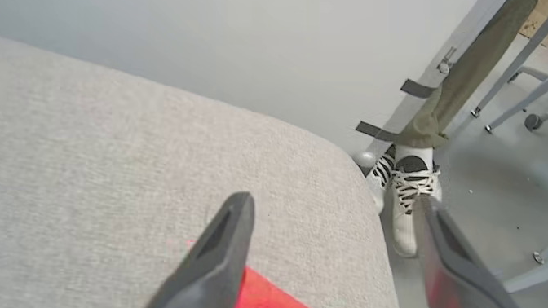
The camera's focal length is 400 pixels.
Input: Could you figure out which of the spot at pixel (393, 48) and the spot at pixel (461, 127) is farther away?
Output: The spot at pixel (461, 127)
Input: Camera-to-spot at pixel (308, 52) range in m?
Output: 0.534 m
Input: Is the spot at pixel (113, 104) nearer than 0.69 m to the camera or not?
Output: Yes
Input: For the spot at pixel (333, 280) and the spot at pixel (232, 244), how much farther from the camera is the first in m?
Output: 0.217 m
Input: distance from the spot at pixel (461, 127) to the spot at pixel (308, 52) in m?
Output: 1.108 m
